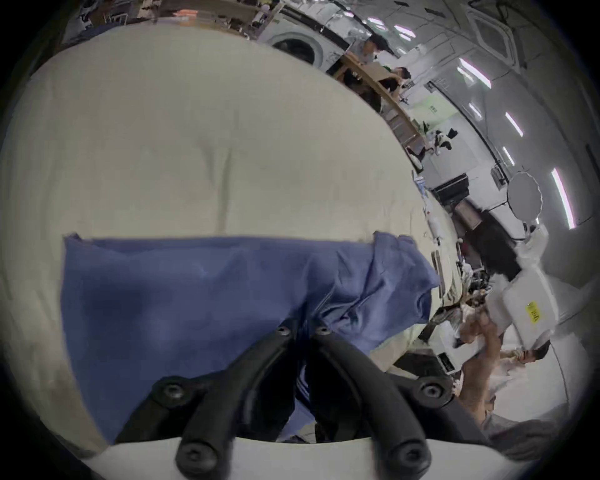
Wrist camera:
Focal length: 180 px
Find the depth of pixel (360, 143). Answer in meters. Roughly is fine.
0.39

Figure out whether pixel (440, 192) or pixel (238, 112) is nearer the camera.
pixel (238, 112)

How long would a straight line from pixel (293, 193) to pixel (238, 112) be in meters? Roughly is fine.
0.14

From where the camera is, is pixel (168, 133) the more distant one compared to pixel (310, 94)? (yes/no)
no

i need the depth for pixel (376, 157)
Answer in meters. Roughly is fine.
0.43

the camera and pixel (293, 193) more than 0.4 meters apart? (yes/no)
no

